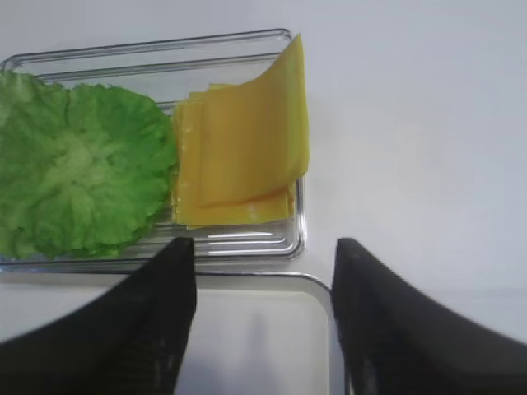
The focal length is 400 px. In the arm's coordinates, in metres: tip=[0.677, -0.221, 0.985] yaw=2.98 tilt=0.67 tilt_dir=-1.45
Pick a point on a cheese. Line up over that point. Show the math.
Cheese: at (239, 157)
Where the gripper would land: (311, 280)
Gap right in the image ≈ -0.040 m
Gap up in the image ≈ 0.075 m
Image right, in the arm's axes = (cos(yaw), sin(yaw)) = (cos(2.98), sin(2.98)) = (-0.987, 0.161)
Image up, in the arm's axes = (-sin(yaw), cos(yaw)) = (-0.161, -0.987)
Move = gap right × image right + gap up × image up = -0.040 × (-0.987, 0.161) + 0.075 × (-0.161, -0.987) = (0.027, -0.080) m
Goal = tip + move = (0.677, -0.221) + (0.027, -0.080) = (0.704, -0.301) m
Distance to move = √(0.027² + (-0.080)²) = 0.084 m
Lined up already (within 0.02 m)? 0.084 ≥ 0.02, so no
